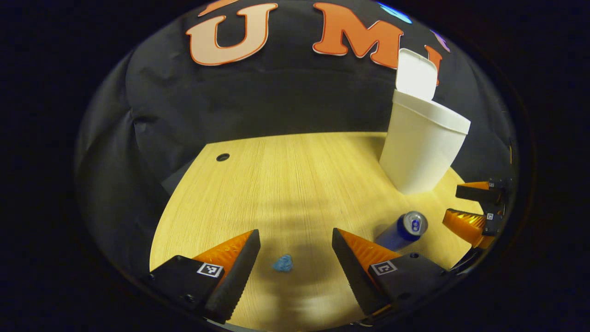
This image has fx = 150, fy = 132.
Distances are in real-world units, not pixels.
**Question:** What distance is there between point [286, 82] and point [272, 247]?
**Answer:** roughly 467 mm

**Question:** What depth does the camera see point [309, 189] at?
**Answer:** roughly 309 mm

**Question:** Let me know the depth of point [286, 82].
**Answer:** roughly 368 mm

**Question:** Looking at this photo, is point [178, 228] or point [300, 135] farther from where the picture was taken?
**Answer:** point [300, 135]

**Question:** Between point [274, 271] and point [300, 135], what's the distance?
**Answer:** roughly 455 mm

